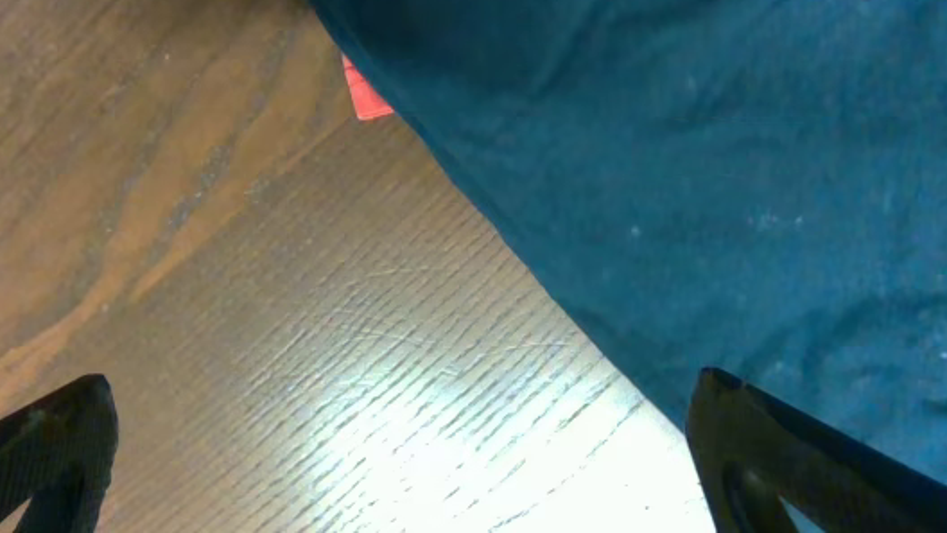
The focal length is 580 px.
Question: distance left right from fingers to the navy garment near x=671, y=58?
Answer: right 3.7 in

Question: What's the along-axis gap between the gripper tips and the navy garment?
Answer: ~5.3 in

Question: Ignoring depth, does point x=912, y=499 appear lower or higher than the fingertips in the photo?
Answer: lower

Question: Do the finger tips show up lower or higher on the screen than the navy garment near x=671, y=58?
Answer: lower

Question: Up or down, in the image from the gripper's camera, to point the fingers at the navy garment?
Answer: up

